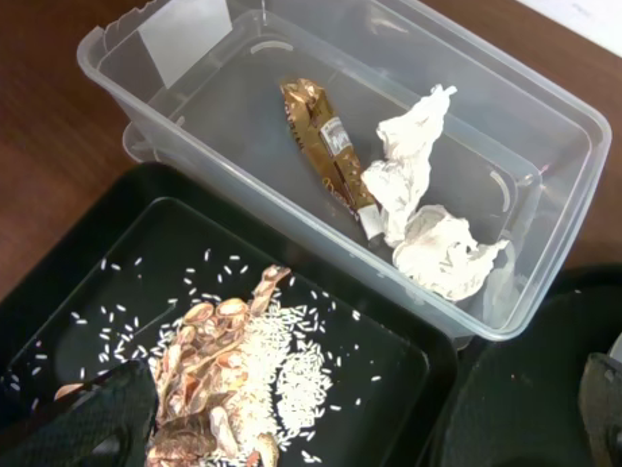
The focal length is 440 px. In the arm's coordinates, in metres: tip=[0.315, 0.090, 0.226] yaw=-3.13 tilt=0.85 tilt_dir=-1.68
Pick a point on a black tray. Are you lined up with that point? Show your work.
Black tray: pixel (159, 219)
Where the gripper would land if it went straight down: (322, 396)
Offset right in the picture ≈ -0.132 m
Offset up in the picture ≈ 0.125 m
Picture right, in the arm's axes = (cos(yaw), sin(yaw)) = (cos(-3.13), sin(-3.13)) = (-1.000, -0.012)
Picture up, in the arm's axes = (-sin(yaw), cos(yaw)) = (0.012, -1.000)
Move = offset right × picture right + offset up × picture up = -0.132 × (-1.000, -0.012) + 0.125 × (0.012, -1.000) = (0.134, -0.123) m
New position = tip + move = (0.315, 0.090) + (0.134, -0.123) = (0.449, -0.033) m
Length of the move = √(0.134² + (-0.123)²) = 0.182 m
Lined up (within 0.02 m)? 0.182 ≥ 0.02, so no
